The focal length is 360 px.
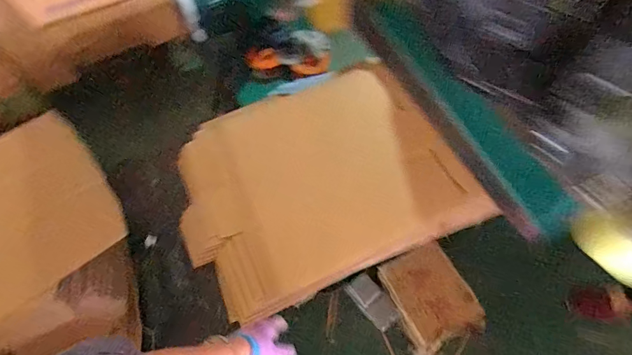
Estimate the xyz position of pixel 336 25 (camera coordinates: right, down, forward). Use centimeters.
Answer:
(2.3, -17.0, 40.2)

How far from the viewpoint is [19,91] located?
4.828 feet

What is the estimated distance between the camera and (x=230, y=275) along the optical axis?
83.2 cm

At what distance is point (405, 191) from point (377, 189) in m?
0.069

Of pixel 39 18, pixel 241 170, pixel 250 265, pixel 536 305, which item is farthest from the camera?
pixel 39 18

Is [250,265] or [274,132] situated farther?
[274,132]

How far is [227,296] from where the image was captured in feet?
2.748

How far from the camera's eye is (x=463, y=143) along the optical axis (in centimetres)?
34.1

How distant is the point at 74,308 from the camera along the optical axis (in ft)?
2.807

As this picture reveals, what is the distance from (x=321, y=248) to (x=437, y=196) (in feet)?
1.004

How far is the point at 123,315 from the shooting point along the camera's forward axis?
3.336 feet

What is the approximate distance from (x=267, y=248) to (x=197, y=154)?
12.08 inches

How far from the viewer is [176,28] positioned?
157.2 centimetres

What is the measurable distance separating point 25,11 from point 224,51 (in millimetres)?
741

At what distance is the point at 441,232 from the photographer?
2.914 feet

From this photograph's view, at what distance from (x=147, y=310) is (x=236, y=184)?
0.598 metres

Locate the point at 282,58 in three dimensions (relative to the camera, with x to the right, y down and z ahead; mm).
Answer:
(-151, -535, 1617)

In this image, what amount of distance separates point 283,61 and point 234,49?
8.84 inches

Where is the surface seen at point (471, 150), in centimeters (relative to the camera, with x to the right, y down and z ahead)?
(14.5, -2.5, 33.5)

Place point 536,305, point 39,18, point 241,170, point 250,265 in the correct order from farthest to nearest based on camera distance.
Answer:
point 39,18
point 536,305
point 241,170
point 250,265

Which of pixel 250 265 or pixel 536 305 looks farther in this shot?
pixel 536 305

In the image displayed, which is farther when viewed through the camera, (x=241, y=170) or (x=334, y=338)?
(x=334, y=338)

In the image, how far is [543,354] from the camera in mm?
1034
